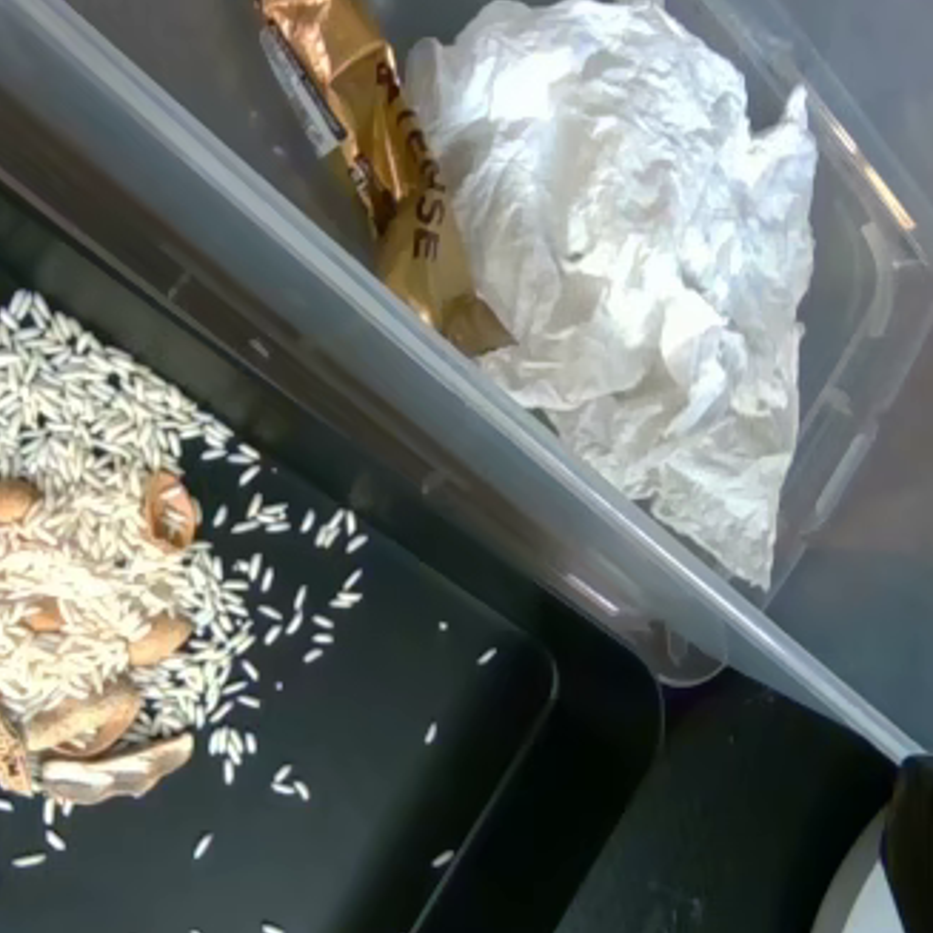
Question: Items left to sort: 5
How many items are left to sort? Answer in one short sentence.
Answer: There are 5 items left to sort.

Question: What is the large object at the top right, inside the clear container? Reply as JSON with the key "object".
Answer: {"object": "crumpled white paper or tissue"}

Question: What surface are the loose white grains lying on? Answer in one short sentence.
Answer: They are lying on a smooth black tray.

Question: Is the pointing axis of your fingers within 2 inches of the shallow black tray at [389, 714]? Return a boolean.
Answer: False

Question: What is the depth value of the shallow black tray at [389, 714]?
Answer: Somewhere near 10.4 inches.

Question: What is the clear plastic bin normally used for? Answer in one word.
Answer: Storage

